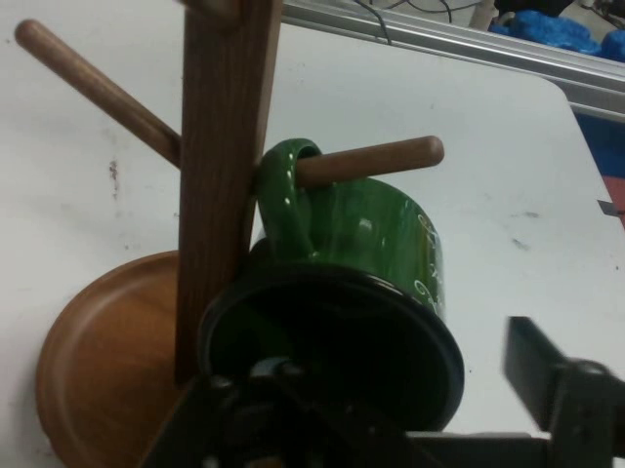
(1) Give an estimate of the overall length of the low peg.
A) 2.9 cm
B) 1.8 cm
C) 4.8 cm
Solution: C) 4.8 cm
